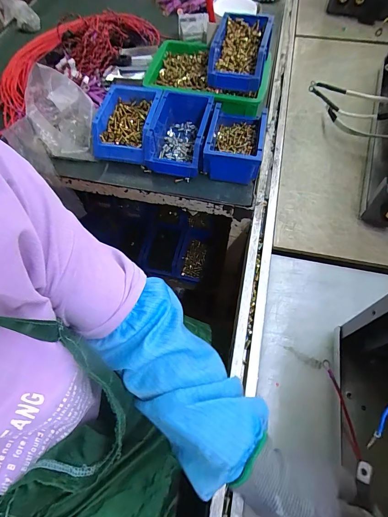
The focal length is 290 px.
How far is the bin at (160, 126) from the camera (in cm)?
58.1
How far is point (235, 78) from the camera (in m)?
0.558
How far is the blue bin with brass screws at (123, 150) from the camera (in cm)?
59.4
